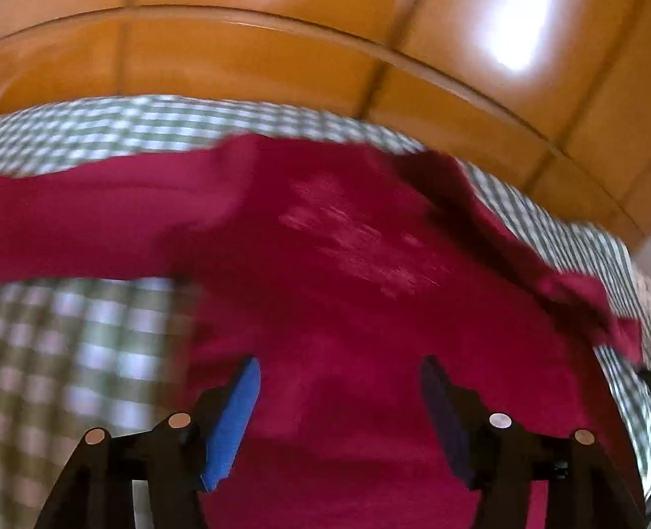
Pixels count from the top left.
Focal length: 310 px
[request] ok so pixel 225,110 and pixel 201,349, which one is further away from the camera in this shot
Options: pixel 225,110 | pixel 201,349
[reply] pixel 225,110
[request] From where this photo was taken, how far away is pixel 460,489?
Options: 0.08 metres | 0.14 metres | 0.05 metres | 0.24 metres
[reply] 0.14 metres
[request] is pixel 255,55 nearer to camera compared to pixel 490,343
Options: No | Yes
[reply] No
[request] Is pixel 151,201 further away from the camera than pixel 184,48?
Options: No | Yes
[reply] No
